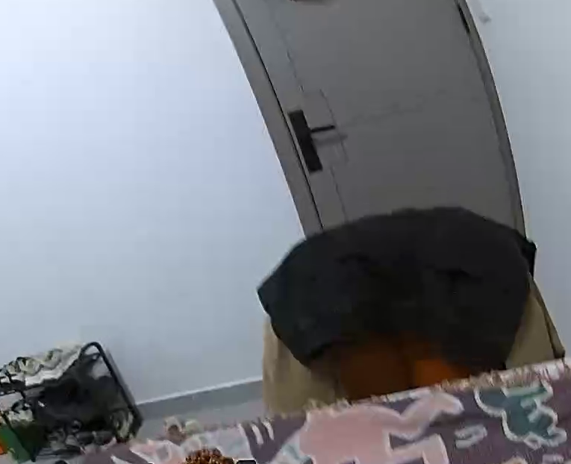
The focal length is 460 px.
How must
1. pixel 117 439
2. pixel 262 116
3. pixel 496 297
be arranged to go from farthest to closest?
pixel 117 439
pixel 262 116
pixel 496 297

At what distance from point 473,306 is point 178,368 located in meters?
1.582

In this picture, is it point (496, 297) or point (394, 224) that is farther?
point (394, 224)

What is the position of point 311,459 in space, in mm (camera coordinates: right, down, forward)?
(39, 271, 508)

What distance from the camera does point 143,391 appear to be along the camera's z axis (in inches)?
78.88

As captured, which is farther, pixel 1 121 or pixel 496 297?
pixel 1 121

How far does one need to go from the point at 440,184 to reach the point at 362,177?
0.308 meters

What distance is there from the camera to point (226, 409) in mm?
1947

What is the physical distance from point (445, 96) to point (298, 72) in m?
0.546

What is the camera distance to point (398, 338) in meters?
0.770

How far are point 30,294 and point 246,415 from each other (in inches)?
45.27

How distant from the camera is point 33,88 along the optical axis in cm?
165.3

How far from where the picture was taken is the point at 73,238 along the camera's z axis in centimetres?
181.7

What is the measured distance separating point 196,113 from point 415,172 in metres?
0.833

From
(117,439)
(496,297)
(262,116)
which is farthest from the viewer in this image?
(117,439)

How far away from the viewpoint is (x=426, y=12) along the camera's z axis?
154.0 cm

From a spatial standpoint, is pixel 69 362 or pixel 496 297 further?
pixel 69 362

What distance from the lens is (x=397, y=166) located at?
1697 mm

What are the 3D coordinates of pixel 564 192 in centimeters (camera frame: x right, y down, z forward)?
(89.8, -19.1, 129.0)

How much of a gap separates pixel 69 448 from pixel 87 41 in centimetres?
182.4

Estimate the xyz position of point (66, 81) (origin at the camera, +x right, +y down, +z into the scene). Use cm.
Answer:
(-82.3, -65.8, 165.0)

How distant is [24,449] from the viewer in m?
1.869

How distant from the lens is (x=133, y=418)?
6.443 ft
